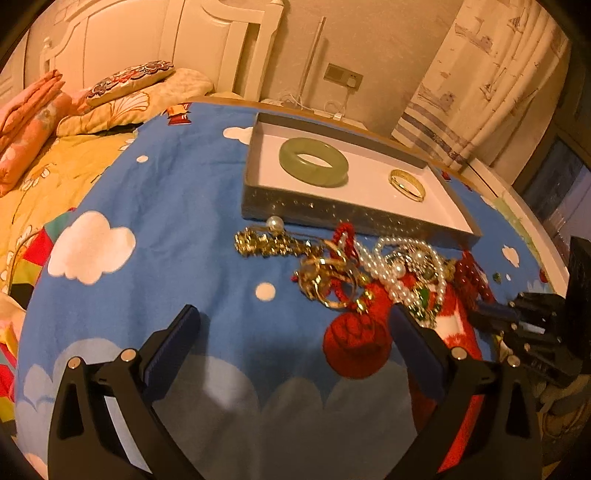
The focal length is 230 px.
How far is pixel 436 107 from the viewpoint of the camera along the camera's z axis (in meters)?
0.633

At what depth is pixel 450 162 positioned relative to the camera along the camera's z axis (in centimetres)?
59.7

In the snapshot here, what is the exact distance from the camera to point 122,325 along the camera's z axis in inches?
3.78

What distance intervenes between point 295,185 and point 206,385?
18.4cm

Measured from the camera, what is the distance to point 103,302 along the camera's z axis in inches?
3.89

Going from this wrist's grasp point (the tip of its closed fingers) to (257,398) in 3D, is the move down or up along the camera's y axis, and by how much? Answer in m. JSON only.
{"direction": "down", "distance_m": 0.045}

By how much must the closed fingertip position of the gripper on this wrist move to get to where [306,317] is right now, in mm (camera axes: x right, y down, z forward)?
(8, 11, 6)

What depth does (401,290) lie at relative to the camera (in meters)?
0.156

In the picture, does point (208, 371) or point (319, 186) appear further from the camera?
point (319, 186)

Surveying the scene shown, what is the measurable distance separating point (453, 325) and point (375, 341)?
0.088m

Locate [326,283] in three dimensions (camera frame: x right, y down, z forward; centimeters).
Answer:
(2.1, 2.7, 15.1)

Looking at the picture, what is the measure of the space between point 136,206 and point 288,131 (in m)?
0.214

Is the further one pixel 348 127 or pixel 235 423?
pixel 348 127

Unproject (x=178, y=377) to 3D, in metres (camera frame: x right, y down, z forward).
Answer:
(-0.060, 0.069, 0.091)

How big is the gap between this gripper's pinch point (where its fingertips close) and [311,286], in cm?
2.1

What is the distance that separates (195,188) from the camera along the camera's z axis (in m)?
0.180

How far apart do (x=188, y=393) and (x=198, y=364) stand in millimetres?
18

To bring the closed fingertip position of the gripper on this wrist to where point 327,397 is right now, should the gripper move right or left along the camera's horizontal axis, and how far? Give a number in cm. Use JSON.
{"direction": "right", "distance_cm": 1.9}

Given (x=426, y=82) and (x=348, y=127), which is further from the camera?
(x=426, y=82)

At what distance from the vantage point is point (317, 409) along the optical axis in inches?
3.92

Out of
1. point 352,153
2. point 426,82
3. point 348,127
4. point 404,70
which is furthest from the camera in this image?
point 404,70

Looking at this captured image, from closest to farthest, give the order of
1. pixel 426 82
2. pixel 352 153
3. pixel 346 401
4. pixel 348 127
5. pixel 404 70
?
pixel 346 401 → pixel 352 153 → pixel 348 127 → pixel 426 82 → pixel 404 70

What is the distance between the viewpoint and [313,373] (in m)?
0.113

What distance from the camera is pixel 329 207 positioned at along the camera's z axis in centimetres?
17.1

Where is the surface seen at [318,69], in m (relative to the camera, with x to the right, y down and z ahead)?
(0.109, -0.791, 0.814)

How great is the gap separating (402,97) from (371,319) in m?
1.196

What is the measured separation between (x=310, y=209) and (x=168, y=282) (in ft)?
0.372
